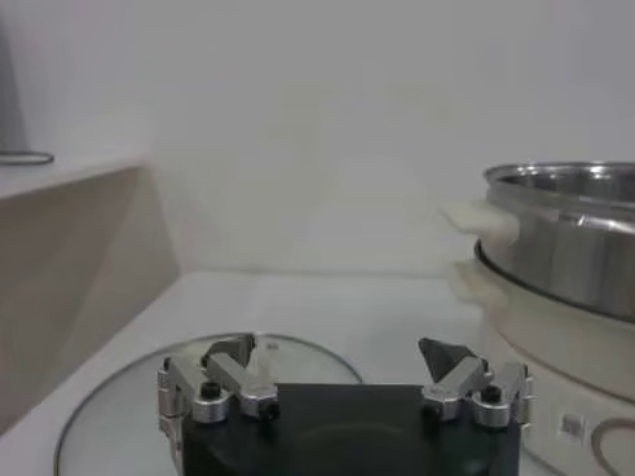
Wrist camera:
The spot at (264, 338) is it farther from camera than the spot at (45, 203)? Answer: no
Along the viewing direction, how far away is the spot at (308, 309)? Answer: 0.620 m
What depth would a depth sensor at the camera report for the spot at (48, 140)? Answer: 0.755 m
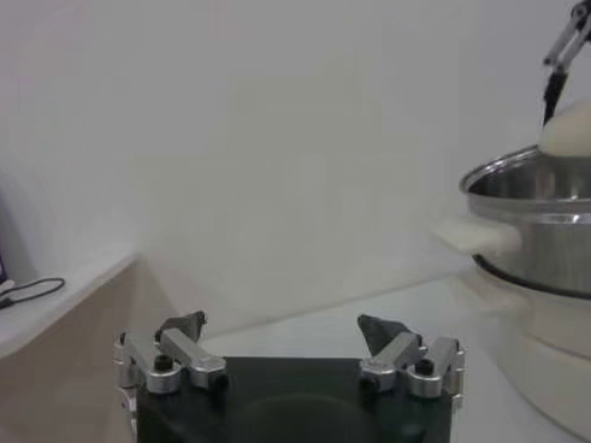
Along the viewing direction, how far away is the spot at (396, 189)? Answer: 0.692 m
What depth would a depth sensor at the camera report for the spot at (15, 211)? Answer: 0.727 m
